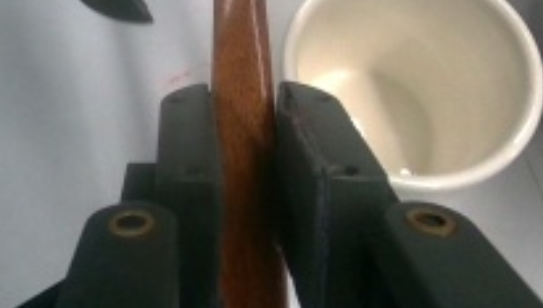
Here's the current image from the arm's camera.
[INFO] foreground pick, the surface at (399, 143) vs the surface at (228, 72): surface at (228, 72)
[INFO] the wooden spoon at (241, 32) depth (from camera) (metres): 0.095
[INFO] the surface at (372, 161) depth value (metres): 0.079
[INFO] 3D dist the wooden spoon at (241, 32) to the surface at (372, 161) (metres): 0.032
